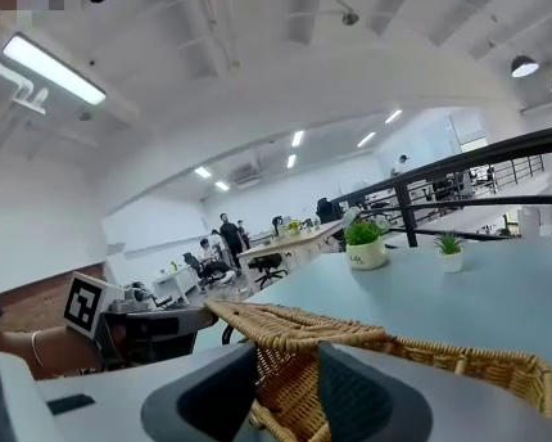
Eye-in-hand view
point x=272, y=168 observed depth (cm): 497.0
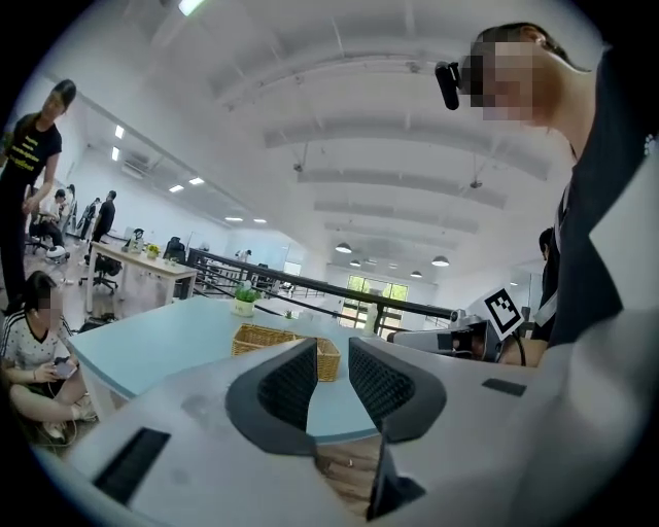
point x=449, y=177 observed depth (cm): 264.7
